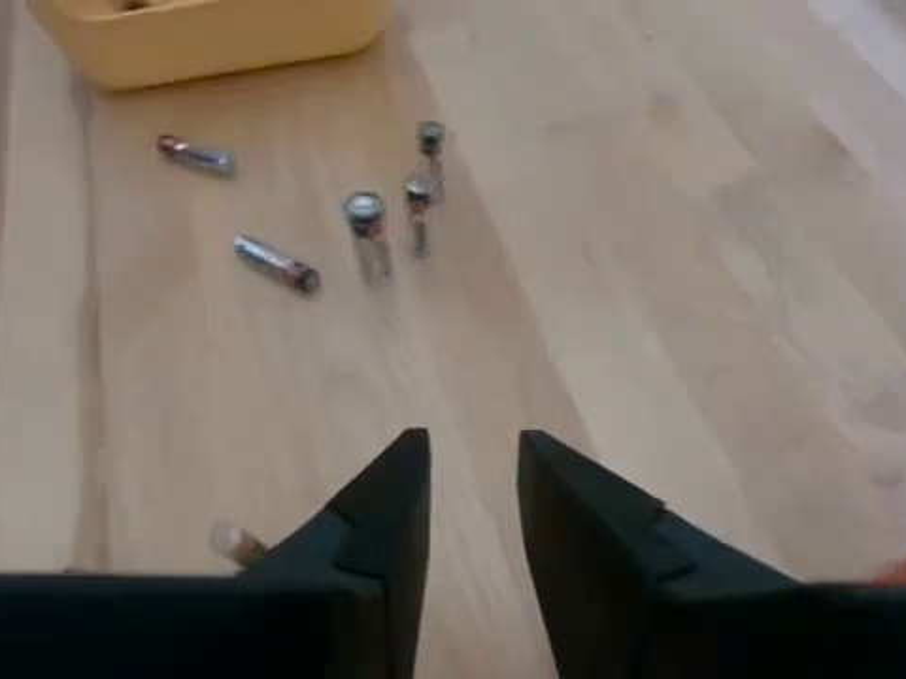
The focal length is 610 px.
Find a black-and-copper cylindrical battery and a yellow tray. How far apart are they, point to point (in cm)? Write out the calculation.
Black-and-copper cylindrical battery: pixel (257, 253), depth ≈ 27.9 cm
Yellow tray: pixel (170, 40), depth ≈ 31.7 cm
Offset across the image ≈ 13.1 cm
Depth offset = 31.7 - 27.9 = 3.8 cm
Straight-line distance = √(offset across the image² + depth offset²) = √(13.1² + 3.8²) = 13.6 cm
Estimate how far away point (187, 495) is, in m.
0.233
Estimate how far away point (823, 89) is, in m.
0.326
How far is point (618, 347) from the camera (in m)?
0.256
